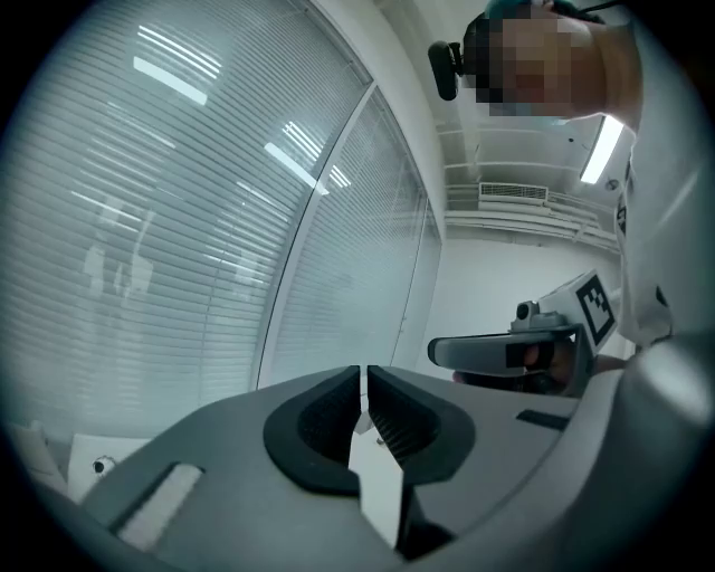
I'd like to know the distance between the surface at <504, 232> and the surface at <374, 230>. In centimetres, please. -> 259.5 centimeters
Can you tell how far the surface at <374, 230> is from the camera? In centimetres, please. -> 84.8 centimeters
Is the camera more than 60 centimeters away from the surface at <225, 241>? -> no
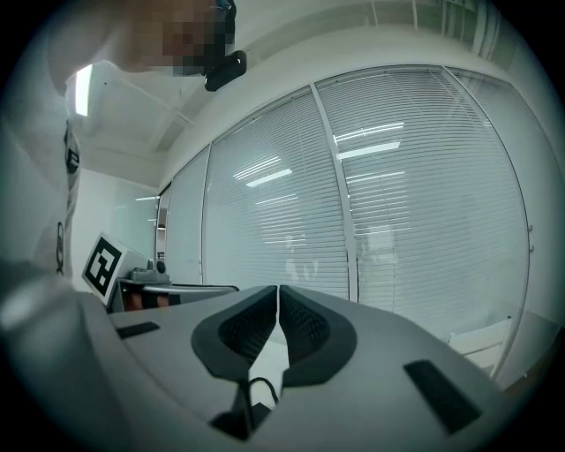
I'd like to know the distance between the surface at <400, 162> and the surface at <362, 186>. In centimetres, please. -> 22.6 centimeters
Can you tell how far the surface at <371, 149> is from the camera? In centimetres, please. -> 52.6 centimeters
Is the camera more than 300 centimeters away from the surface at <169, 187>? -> no
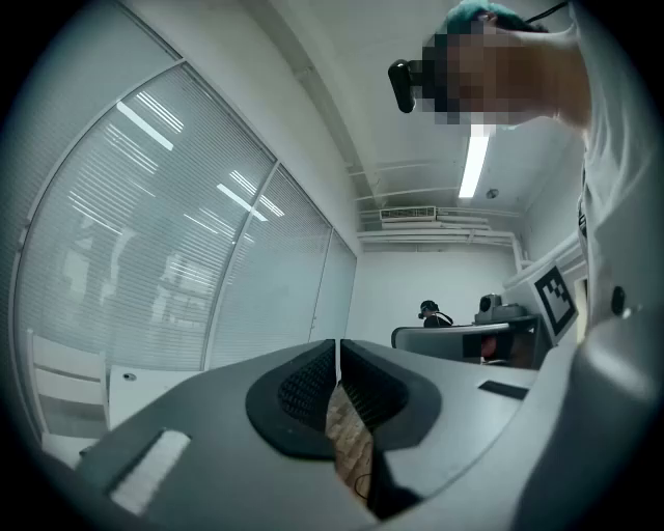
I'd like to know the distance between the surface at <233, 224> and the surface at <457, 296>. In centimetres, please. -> 320.9 centimeters
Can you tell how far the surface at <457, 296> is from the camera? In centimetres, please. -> 227.2 centimeters
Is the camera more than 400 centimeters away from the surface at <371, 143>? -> no
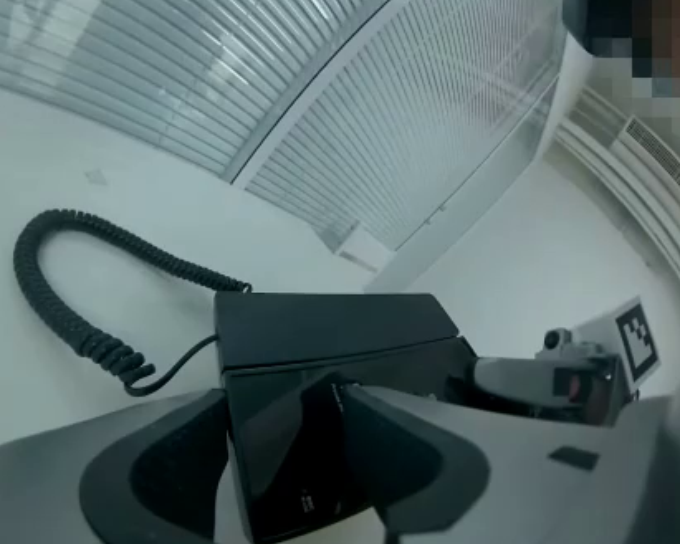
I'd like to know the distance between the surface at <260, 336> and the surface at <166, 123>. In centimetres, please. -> 43.0 centimeters
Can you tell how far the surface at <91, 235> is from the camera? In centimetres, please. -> 13.4 centimeters
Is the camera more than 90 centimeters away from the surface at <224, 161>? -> no
